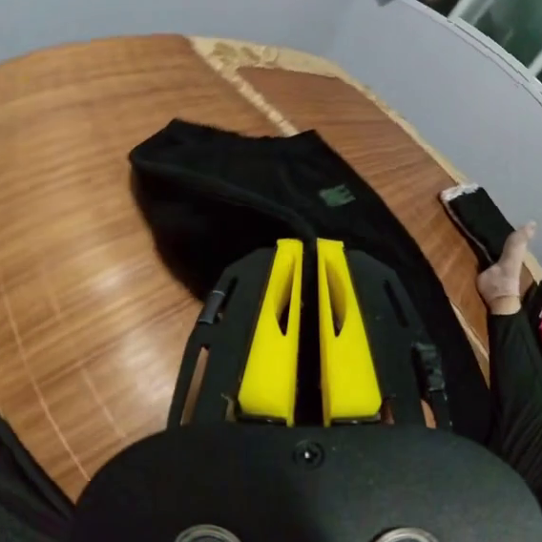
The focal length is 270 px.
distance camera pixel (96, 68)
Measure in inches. 24.0 in.
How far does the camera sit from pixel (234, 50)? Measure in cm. 93.8 cm.
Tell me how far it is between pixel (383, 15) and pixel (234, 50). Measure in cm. 181.1 cm.
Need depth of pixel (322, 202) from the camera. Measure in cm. 60.2 cm.
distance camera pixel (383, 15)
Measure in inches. 61.1 in.
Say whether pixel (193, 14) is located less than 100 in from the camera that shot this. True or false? True.
